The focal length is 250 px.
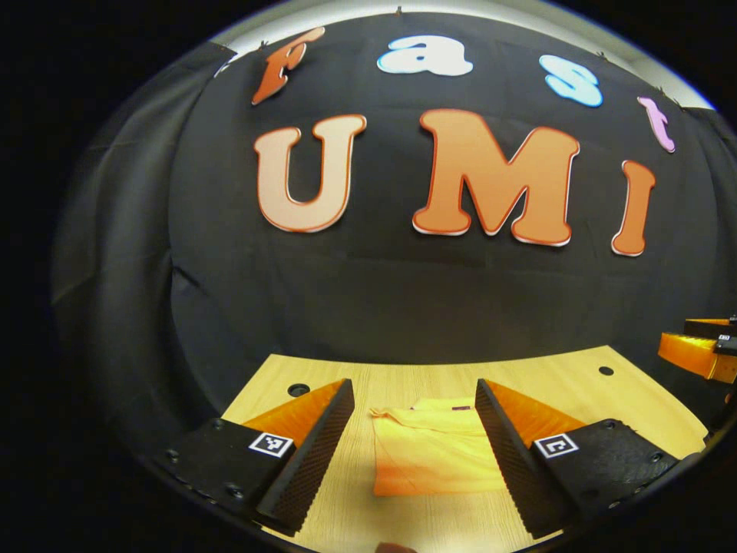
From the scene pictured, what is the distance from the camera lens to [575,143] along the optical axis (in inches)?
13.13

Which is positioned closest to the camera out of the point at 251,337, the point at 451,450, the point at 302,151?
the point at 451,450

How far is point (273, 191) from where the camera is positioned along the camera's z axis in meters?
0.472

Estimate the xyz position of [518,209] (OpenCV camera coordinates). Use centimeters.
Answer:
(30.1, -16.3, 41.9)

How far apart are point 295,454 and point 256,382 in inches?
24.03

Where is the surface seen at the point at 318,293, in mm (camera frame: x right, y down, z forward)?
(-108, 40, 524)

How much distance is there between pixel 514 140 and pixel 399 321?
517 millimetres

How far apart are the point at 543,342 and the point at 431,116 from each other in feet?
2.278

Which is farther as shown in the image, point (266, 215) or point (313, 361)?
point (313, 361)

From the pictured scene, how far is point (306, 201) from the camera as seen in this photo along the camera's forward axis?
47.1 cm

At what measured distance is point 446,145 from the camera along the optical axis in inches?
15.26

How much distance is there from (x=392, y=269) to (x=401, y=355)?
253 mm

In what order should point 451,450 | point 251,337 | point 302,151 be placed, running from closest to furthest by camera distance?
point 451,450 < point 302,151 < point 251,337

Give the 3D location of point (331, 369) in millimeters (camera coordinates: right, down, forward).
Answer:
(-109, 278, 609)

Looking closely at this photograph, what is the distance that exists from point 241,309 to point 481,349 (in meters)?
0.624

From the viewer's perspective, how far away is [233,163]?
46.5 centimetres

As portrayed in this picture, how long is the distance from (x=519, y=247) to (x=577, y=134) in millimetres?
384

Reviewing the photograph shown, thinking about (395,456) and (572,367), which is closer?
(395,456)

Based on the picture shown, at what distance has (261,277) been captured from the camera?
1.751 feet

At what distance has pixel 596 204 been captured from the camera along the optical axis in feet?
1.222

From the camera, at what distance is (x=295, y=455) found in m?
0.070

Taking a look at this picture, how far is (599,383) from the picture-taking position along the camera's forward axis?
1.192ft
